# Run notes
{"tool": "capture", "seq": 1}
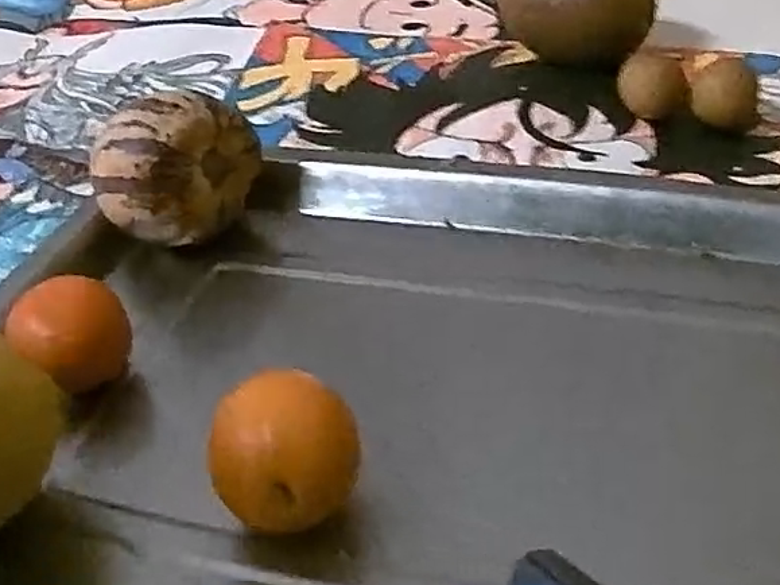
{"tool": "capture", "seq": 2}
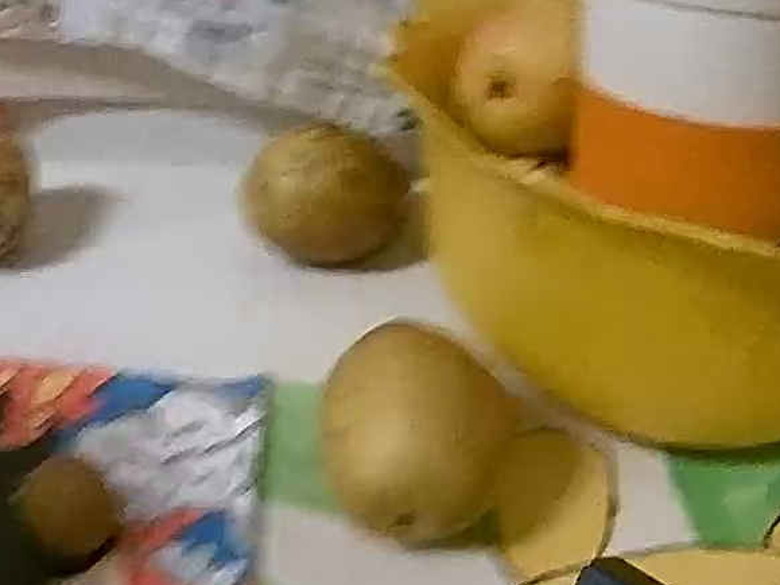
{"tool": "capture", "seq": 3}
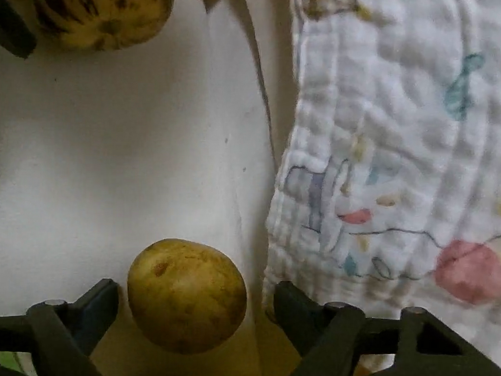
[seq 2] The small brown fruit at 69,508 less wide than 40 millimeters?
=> yep
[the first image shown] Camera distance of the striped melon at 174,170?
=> Approximately 299 millimeters.
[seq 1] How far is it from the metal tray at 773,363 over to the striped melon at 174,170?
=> Just about 179 millimeters.
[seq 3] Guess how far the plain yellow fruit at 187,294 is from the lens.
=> 137 millimeters.
